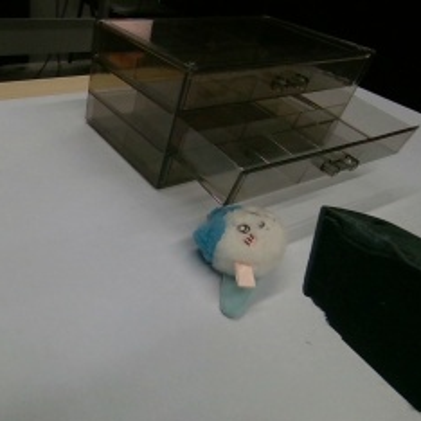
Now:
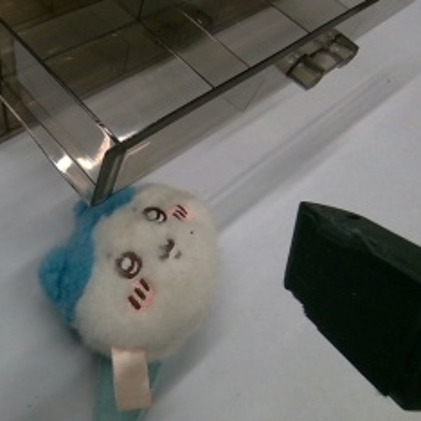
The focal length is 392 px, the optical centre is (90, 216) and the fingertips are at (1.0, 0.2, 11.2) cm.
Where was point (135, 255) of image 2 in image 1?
[246, 225]
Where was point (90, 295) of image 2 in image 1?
[225, 239]
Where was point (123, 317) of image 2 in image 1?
[241, 247]
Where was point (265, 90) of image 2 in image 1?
[309, 175]
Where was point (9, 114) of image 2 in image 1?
[172, 173]
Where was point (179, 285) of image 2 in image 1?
[268, 239]
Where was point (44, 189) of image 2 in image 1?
[187, 212]
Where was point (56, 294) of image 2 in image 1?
[206, 240]
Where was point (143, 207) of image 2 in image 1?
[248, 211]
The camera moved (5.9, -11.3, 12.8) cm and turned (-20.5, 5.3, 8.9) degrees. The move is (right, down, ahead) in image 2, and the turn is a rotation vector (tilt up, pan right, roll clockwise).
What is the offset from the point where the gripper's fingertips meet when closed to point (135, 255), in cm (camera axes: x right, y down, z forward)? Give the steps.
Match in image 1: (246, 225)
Lens distortion: small
Without the rotation = (246, 225) rotated by (20.5, -5.3, -8.9) degrees = (203, 59)
Disparity in y = 59 - 255 = -196 px
Pixels from centre = 59 - 216 = -157 px
Depth = (focal length * move down - pixels from centre * move ahead) / disparity = (392 * (-11.3) - (-157) * 12.8) / (-196) = (-4429.6 - (-2009.6)) / (-196) = -2420 / (-196) = 12.3 cm
Right of the camera = (x - centre x) * depth / focal length = (135 - 90) * 12.3 / 392 = 1.4 cm
Down from the camera = (y - centre y) * depth / focal length = (255 - 216) * 12.3 / 392 = 1.2 cm
From the fingertips = (right, down, depth) - fingertips = (1.4, 1.2, 12.3) - (1.0, 0.2, 11.2) = (0.4, 1.0, 1.1) cm
Is that point where the fingertips would close? maybe
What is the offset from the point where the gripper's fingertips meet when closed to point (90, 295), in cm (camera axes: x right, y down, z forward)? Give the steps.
Match in image 1: (225, 239)
Lens distortion: small
Without the rotation = (225, 239) rotated by (20.5, -5.3, -8.9) degrees = (182, 77)
Disparity in y = 77 - 295 = -218 px
Pixels from centre = 77 - 216 = -139 px
Depth = (focal length * move down - pixels from centre * move ahead) / disparity = (392 * (-11.3) - (-139) * 12.8) / (-218) = (-4429.6 - (-1779.2)) / (-218) = -2650.4 / (-218) = 12.2 cm
Right of the camera = (x - centre x) * depth / focal length = (90 - 90) * 12.2 / 392 = 0.0 cm
Down from the camera = (y - centre y) * depth / focal length = (295 - 216) * 12.2 / 392 = 2.5 cm
From the fingertips = (right, down, depth) - fingertips = (0.0, 2.5, 12.2) - (1.0, 0.2, 11.2) = (-1.0, 2.3, 1.0) cm
Is that point where the fingertips would close? no
